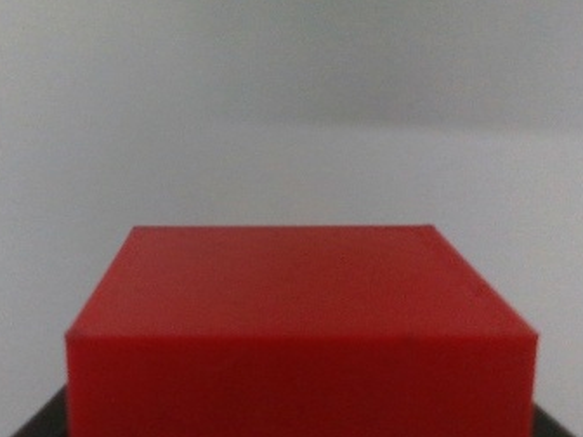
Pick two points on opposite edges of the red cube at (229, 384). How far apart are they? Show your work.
Real size ≈ 5.6 cm
Endpoints: (66, 384), (531, 384)
Size in the image = 531 - 66 = 465 px
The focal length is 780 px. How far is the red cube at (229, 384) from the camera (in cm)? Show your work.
Depth = focal length × real size / size in the image = 780 × 5.6 / 465 = 9.4 cm
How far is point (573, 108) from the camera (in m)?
0.192
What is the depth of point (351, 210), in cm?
19.8
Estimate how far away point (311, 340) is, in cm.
9.2
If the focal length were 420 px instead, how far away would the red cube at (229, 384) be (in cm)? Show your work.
Depth = focal length × real size / size in the image = 420 × 5.6 / 465 = 5.1 cm
